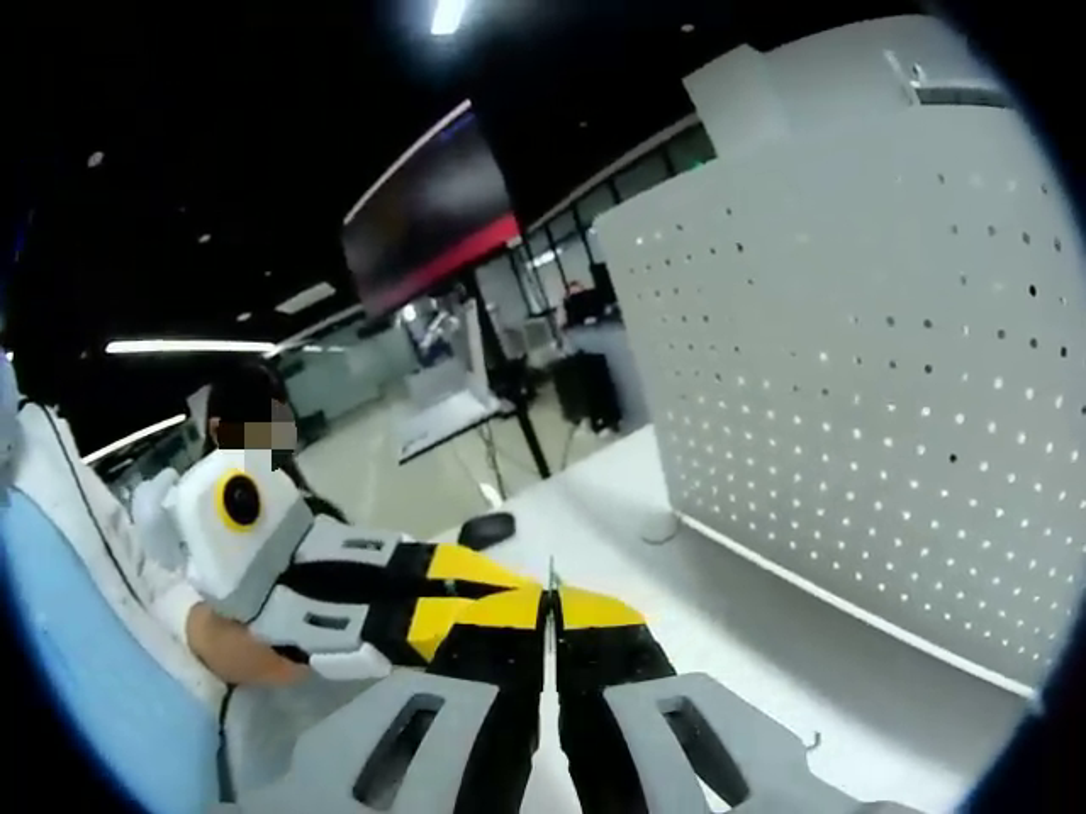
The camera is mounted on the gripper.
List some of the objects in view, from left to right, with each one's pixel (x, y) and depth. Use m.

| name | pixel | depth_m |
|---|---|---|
| white standing desk | [419, 431] | 0.870 |
| large display screen | [445, 204] | 0.613 |
| black computer mouse | [486, 531] | 0.508 |

